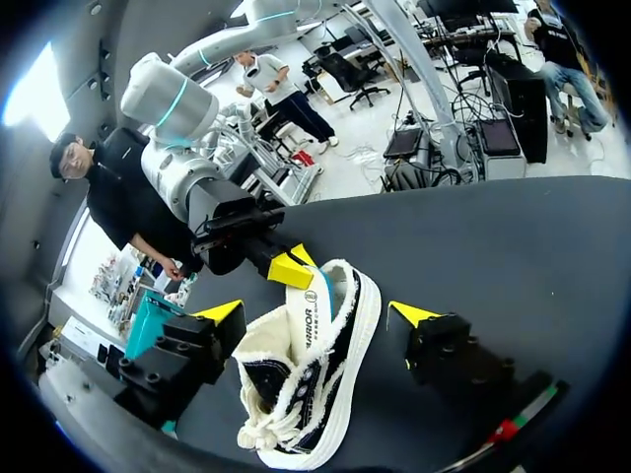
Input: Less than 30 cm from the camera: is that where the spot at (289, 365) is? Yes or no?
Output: yes
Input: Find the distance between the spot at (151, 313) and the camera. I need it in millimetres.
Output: 297 mm
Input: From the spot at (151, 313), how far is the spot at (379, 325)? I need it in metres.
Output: 0.418 m
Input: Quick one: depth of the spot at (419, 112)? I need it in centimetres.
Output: 95.1 cm
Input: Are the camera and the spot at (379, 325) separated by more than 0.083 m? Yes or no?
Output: yes
